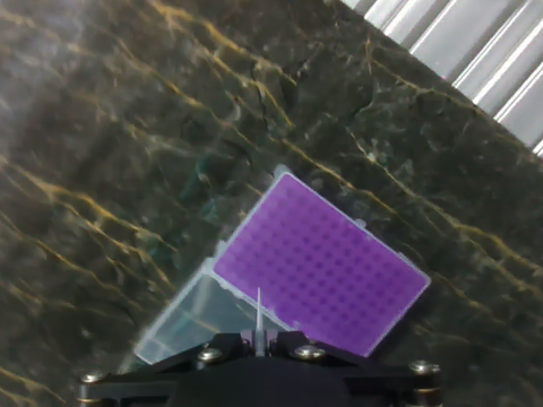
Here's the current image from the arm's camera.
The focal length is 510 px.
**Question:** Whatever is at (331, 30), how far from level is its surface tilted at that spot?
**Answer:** 0 degrees

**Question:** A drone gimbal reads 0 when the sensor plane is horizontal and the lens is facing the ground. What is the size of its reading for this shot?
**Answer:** 12 degrees

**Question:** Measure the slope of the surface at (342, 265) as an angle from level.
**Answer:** 0 degrees

